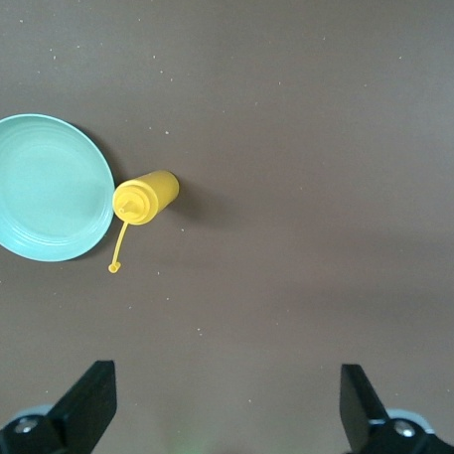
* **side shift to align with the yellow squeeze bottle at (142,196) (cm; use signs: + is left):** 10
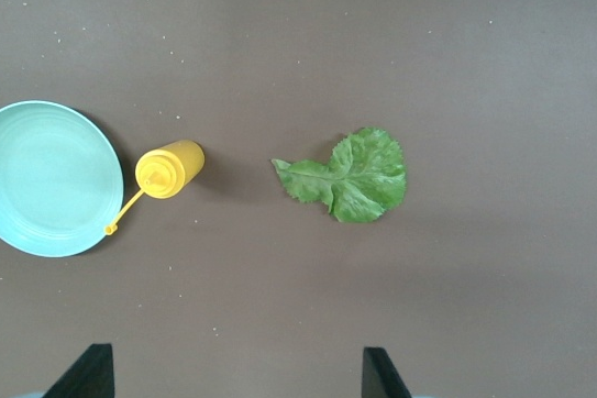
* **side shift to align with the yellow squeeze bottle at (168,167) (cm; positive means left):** 8
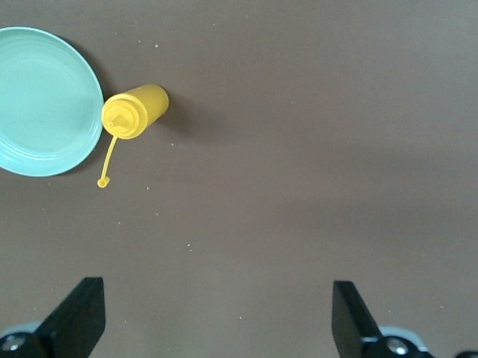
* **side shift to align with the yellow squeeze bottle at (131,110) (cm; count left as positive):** 10
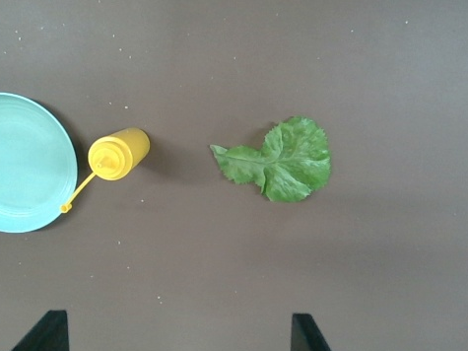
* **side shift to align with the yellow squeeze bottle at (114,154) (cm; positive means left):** 8
